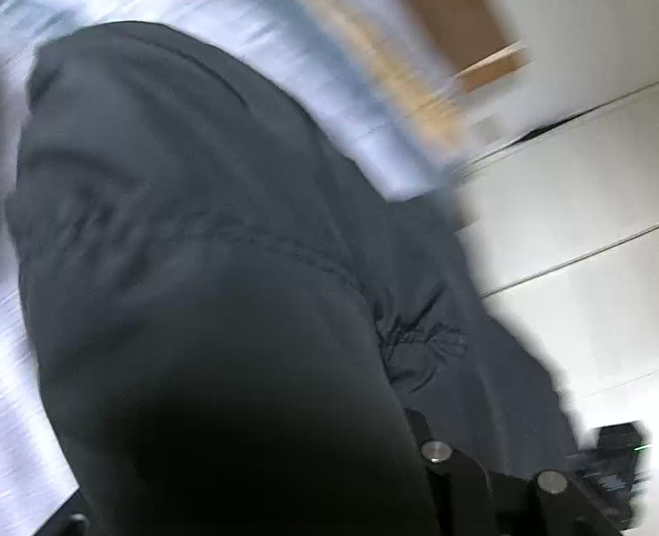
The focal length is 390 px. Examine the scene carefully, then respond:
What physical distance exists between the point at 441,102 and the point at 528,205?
0.80 meters

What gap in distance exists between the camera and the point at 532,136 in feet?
6.03

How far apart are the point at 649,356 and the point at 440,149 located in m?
1.12

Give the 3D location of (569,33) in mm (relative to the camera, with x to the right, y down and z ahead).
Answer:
(1118, -1107, 1310)

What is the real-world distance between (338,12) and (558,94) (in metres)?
1.40

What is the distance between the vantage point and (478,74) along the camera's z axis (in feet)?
4.98

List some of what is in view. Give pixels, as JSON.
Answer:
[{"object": "large dark garment", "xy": [209, 231]}]

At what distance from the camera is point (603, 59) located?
1378mm

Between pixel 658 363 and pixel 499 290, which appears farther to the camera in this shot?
pixel 499 290

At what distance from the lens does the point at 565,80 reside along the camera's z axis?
1.53m

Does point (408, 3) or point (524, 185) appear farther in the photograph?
point (524, 185)

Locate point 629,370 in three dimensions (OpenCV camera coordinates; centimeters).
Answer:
(113.7, 37.8, 110.8)

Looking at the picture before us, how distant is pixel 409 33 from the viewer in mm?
1114

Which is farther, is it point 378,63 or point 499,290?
point 499,290

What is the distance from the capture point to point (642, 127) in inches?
54.48

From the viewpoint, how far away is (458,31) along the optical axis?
1346 millimetres

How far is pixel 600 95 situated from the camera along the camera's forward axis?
1.56 meters

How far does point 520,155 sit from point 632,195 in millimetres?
674
